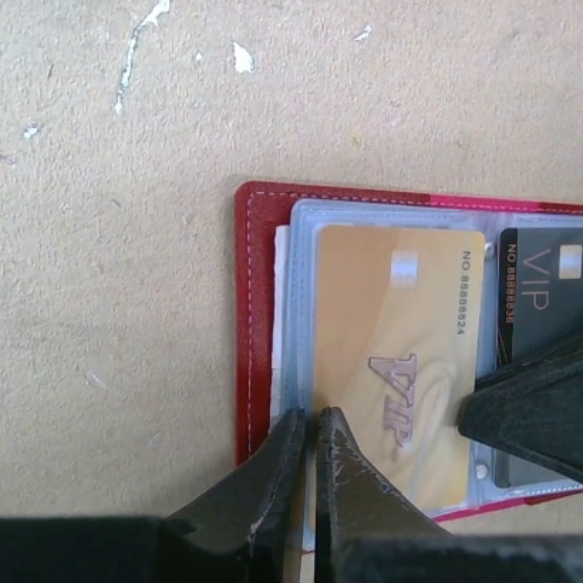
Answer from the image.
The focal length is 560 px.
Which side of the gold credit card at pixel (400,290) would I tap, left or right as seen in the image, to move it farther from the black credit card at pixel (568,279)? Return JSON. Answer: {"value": "right"}
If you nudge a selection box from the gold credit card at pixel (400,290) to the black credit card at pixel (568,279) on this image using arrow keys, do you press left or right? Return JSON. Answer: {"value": "right"}
